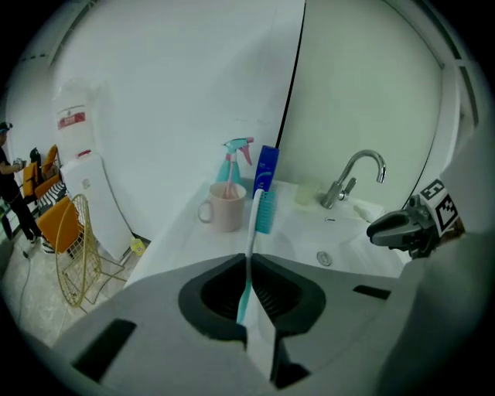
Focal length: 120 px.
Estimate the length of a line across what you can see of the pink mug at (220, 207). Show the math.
Actual size ~ 11.7 cm
Edges: (218, 231), (224, 181)
Size in pixels = sqrt((224 - 218)**2 + (231 - 181)**2) = 50 px
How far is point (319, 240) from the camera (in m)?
0.418
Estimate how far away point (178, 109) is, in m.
0.331
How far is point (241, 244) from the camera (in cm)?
24.4
